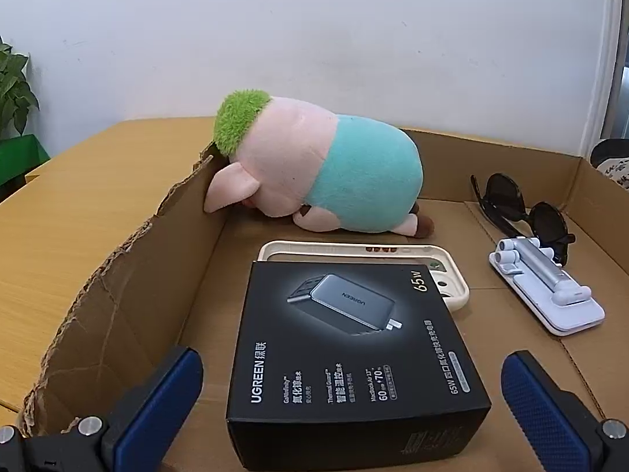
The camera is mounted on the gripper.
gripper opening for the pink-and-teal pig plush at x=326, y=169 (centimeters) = 10.0
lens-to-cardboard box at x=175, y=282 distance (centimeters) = 19.4
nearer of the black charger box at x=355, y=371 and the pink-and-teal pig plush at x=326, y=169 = black charger box
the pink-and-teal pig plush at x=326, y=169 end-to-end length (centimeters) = 16.8
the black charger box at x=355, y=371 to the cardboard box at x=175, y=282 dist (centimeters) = 12.6
